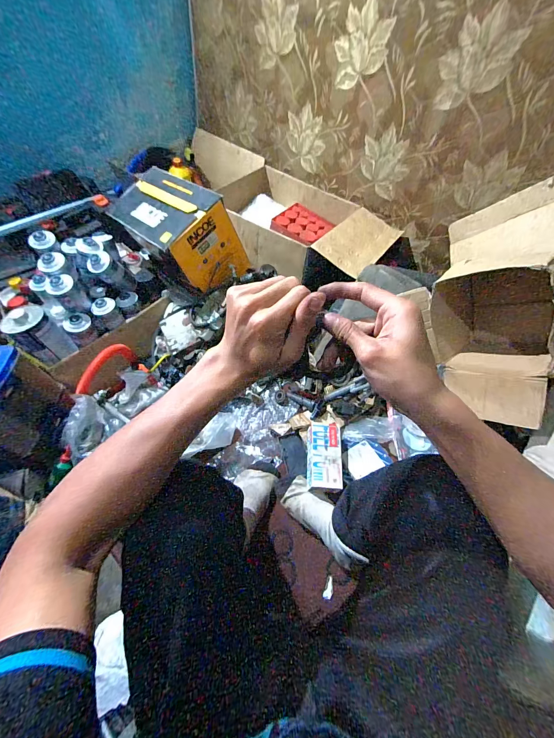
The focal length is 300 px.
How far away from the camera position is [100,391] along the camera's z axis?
0.704 metres

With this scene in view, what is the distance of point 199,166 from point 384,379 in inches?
52.28

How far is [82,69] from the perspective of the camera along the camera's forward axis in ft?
3.070

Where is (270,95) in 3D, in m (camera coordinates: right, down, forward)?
(-0.022, -0.900, 0.973)

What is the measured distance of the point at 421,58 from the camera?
0.706 m

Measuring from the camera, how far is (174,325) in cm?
83.1

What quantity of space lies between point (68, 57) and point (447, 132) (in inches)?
44.42

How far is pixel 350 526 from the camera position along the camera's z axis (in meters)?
0.553

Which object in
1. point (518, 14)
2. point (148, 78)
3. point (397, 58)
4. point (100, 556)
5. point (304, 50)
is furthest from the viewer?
point (148, 78)

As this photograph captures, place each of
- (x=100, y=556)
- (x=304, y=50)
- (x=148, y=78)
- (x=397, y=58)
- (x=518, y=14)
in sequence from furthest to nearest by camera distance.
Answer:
1. (x=148, y=78)
2. (x=304, y=50)
3. (x=397, y=58)
4. (x=518, y=14)
5. (x=100, y=556)

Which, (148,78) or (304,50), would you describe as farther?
(148,78)

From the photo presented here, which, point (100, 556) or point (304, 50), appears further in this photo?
point (304, 50)

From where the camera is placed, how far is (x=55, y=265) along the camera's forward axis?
711 millimetres

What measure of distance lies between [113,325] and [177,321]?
17.2 centimetres

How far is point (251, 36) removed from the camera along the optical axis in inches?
35.80

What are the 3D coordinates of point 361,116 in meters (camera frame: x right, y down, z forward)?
(0.242, -0.723, 0.848)

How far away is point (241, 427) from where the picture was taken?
82.1 cm

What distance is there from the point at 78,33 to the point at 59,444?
120.9 centimetres

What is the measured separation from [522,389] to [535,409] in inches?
1.71

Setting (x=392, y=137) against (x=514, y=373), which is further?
(x=392, y=137)

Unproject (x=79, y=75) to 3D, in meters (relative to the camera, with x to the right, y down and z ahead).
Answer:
(-0.623, -0.927, 0.936)

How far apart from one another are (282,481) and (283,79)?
3.918 feet

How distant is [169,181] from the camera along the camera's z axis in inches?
30.26
